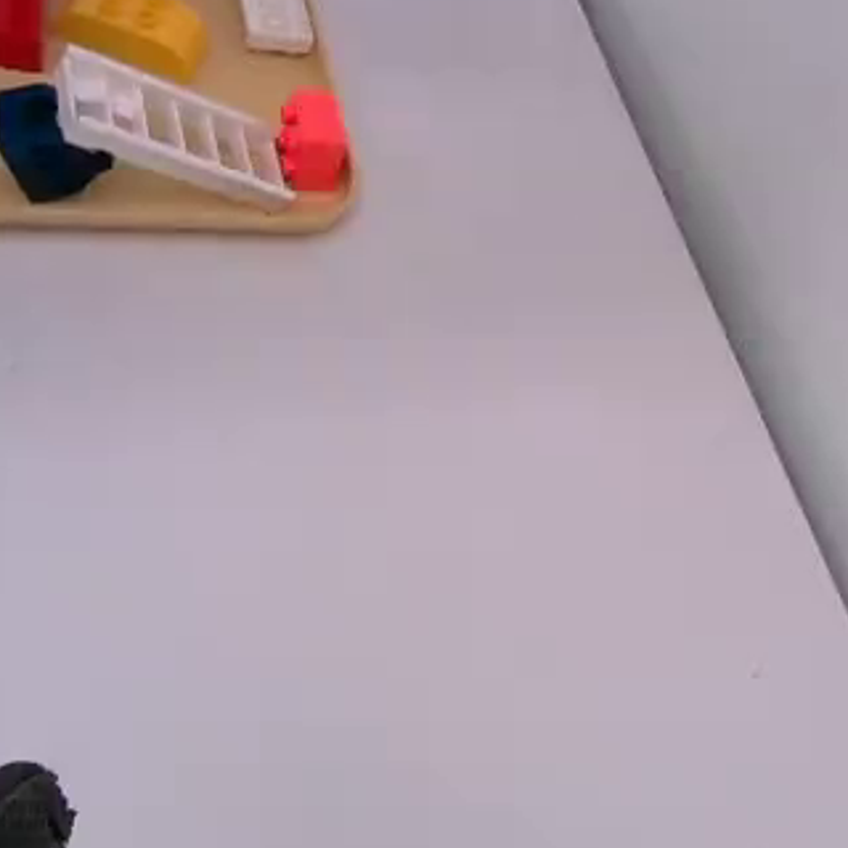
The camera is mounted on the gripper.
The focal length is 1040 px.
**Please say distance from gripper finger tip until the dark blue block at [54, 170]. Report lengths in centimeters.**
39.6 cm

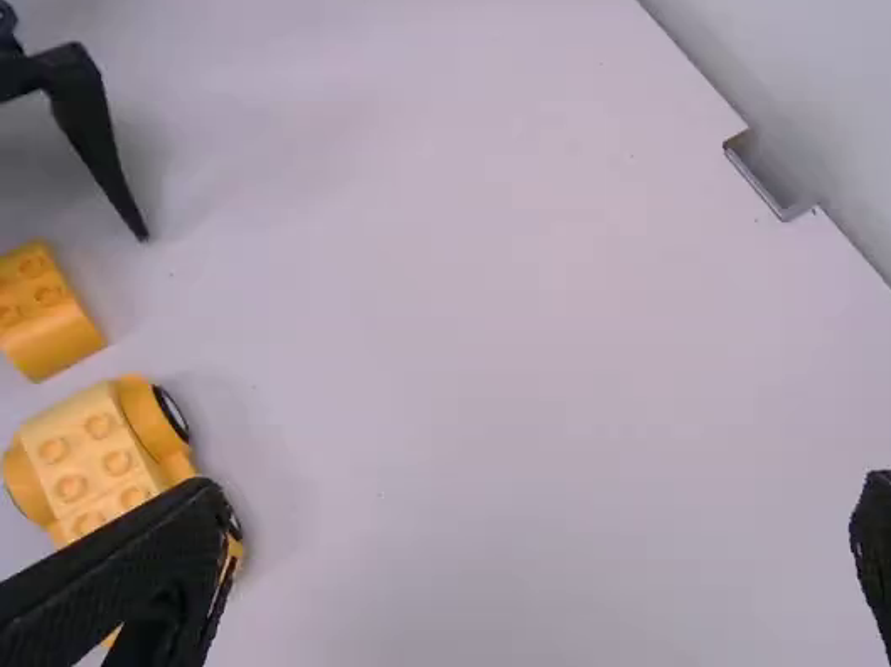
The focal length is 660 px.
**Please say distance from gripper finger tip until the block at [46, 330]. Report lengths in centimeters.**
27.9 cm

